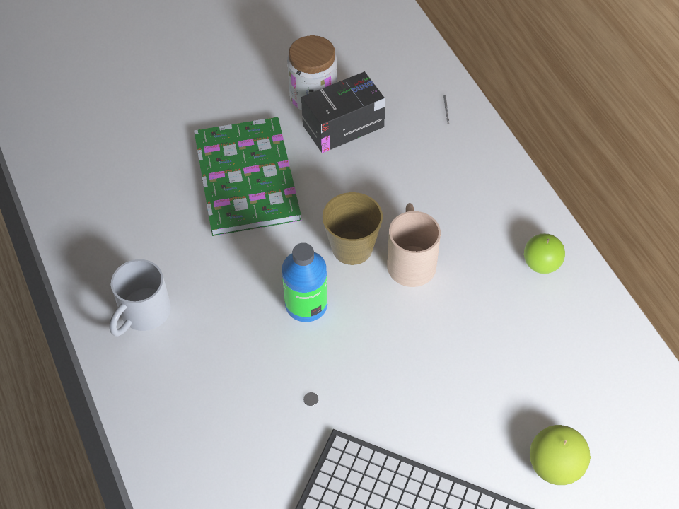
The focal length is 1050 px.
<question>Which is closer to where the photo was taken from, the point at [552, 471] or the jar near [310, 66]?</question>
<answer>The point at [552, 471].</answer>
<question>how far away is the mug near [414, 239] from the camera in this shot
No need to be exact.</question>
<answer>~5 ft.</answer>
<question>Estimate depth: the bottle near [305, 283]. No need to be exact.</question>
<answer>~5 ft.</answer>
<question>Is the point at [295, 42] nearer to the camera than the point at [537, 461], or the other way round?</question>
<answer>The point at [537, 461].</answer>
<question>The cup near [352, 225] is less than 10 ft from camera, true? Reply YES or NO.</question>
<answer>YES.</answer>
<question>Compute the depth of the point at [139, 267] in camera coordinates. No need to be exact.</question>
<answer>~5 ft.</answer>
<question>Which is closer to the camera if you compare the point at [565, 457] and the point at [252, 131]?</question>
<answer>The point at [565, 457].</answer>
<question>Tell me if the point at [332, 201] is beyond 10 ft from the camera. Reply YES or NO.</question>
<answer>NO.</answer>
